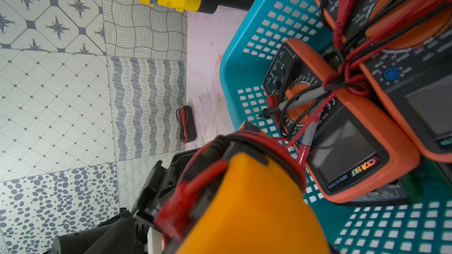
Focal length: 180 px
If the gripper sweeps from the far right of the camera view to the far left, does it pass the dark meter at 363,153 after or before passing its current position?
Before.
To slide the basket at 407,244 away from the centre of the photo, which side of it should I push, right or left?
Left.
